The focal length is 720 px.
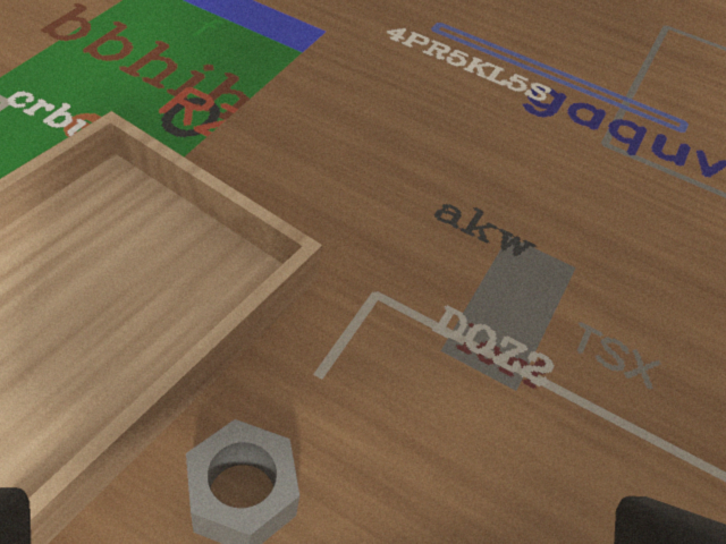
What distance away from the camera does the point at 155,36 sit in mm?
300

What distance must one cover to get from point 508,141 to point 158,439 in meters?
0.177

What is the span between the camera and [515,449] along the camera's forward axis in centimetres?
20.3

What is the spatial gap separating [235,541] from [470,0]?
0.277 m

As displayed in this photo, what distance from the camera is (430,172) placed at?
270 mm

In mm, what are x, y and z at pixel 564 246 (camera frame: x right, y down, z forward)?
(70, -9, 255)

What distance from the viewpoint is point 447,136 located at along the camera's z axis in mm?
284

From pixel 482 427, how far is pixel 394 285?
0.054 meters

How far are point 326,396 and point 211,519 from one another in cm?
5.2

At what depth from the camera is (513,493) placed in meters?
0.195

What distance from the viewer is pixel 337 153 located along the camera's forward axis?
269 mm

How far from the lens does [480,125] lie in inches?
11.46

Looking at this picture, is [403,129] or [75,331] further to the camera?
[403,129]

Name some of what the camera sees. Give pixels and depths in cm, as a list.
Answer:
- nut (238, 452): 18.2 cm
- tray (55, 326): 20.3 cm

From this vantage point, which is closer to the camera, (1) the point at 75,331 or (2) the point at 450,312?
(1) the point at 75,331

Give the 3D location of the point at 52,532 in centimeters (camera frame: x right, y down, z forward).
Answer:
(-7.4, 6.2, 16.8)

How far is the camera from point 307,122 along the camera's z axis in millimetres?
278
